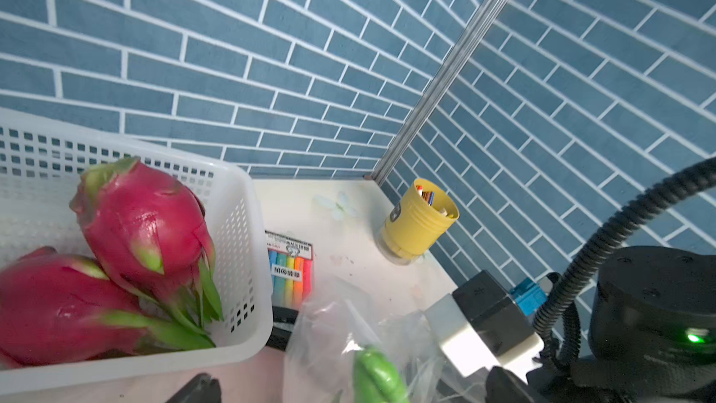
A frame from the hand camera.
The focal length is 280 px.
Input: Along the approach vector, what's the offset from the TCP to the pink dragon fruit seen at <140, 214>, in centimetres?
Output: 14 cm
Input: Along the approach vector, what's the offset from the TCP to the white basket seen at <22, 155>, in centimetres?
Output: 24 cm
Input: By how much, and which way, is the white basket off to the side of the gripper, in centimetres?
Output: Left: 36 cm
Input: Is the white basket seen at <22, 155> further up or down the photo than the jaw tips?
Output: Up
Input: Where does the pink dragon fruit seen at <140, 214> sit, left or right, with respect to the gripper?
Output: Left
